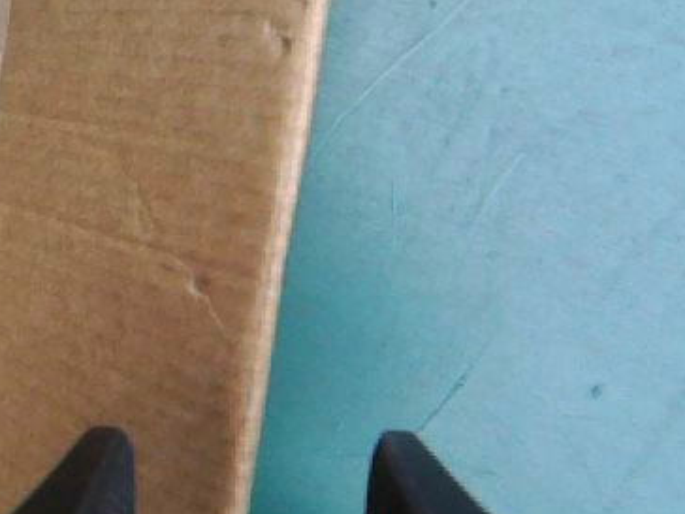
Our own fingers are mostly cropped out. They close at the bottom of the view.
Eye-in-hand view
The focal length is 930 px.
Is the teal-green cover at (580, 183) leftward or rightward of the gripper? right
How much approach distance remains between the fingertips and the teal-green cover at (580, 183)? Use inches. 5.7
